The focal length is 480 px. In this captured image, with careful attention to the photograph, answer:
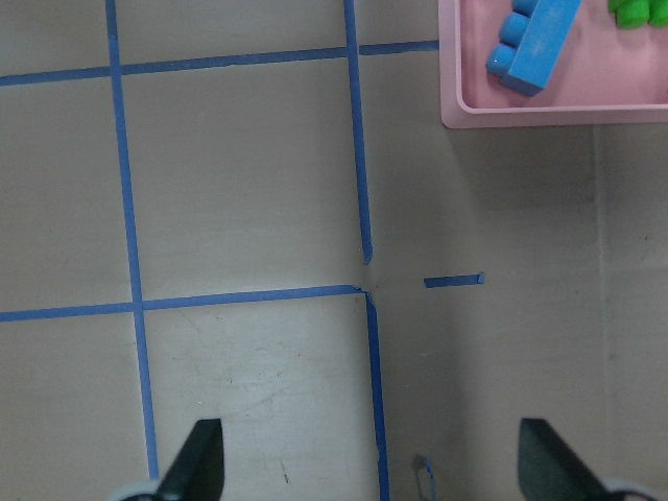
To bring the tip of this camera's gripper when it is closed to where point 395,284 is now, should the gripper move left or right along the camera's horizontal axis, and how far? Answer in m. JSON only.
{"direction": "right", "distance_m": 0.046}

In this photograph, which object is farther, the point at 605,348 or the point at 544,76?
the point at 605,348

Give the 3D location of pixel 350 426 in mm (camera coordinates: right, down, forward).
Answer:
(12, 185, 505)

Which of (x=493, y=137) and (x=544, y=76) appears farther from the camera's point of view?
(x=493, y=137)

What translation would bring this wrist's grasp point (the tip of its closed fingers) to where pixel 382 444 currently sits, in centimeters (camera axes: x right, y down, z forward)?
(3.4, 14.5, 34.5)

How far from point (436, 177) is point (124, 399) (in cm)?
39.6

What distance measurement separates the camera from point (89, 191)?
1.615 feet

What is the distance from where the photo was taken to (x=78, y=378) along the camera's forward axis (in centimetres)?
50.2

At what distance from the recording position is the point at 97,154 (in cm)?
49.0

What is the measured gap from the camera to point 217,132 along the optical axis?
48.9cm

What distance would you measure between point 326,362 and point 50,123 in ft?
1.221

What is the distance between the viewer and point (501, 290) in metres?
0.497

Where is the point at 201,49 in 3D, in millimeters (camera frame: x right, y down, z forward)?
(-137, -201, 485)

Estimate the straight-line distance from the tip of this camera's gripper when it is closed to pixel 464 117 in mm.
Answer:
331

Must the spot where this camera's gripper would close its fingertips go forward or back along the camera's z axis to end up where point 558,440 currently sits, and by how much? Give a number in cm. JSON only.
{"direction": "back", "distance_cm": 3.2}

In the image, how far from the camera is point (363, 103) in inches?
19.19

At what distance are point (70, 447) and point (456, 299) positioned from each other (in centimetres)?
43.3

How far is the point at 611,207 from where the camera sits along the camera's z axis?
1.618 ft

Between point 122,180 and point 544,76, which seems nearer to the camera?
point 544,76

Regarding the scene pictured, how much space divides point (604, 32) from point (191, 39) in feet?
1.360

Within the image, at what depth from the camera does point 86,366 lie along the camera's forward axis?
501 millimetres

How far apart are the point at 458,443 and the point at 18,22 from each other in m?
0.623

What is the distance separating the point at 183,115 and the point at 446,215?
28.6 centimetres

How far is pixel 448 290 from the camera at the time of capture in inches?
19.58

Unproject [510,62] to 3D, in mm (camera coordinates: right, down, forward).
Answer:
(162, -176, 453)
